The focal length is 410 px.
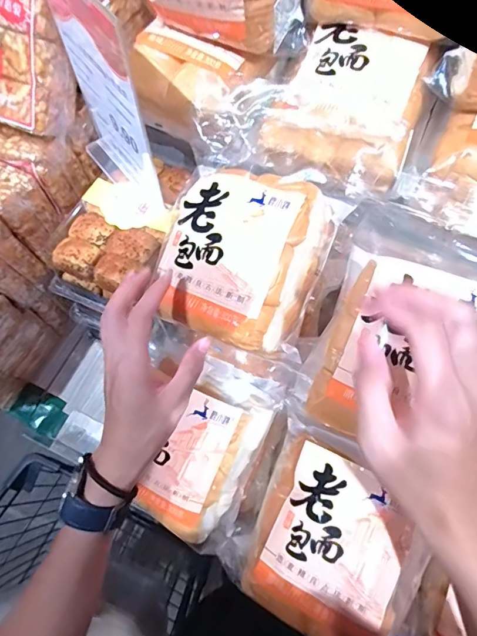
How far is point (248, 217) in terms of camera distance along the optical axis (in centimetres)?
36.7

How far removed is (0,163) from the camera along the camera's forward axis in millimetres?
476

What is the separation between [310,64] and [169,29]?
0.155 m

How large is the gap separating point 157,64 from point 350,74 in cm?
20.1

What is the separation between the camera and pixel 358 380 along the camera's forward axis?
0.815 ft

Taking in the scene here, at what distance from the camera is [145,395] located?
0.350 metres

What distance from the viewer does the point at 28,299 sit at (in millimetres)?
548

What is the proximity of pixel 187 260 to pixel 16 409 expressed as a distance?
1.438ft

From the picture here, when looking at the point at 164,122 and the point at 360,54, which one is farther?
the point at 164,122

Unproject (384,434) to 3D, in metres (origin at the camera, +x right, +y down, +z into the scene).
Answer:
(0.086, 0.068, 0.240)

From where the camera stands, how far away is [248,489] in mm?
526

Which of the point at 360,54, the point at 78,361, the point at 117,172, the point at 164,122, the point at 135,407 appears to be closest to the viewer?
the point at 135,407

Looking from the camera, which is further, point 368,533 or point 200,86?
point 200,86

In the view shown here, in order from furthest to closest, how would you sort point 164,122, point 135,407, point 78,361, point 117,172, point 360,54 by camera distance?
point 78,361 > point 117,172 > point 164,122 > point 360,54 > point 135,407

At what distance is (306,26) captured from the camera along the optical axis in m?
0.427

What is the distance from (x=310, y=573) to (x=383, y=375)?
230 millimetres

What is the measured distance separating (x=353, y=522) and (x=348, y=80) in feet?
1.380

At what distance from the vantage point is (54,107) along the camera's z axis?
445 mm

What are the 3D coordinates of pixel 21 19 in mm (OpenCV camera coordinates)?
(-213, -293, 400)

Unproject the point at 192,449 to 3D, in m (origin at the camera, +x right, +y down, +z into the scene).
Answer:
(-0.047, 0.135, 0.417)

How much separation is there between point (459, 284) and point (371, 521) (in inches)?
8.78

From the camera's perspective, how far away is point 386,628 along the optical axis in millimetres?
359

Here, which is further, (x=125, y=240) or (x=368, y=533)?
(x=125, y=240)
